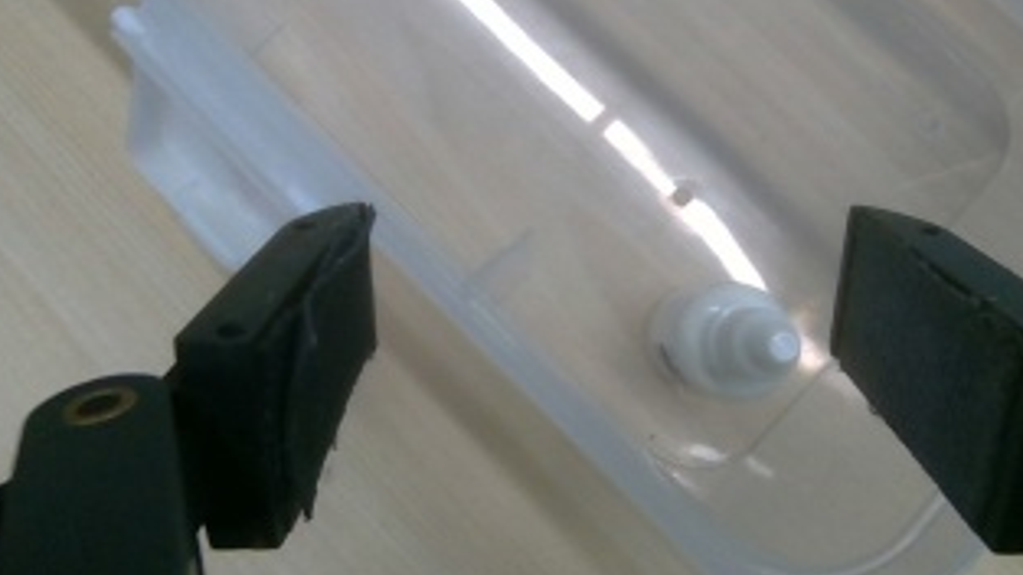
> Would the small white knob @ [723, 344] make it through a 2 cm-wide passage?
no
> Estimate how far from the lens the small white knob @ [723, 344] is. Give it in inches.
about 9.3 in
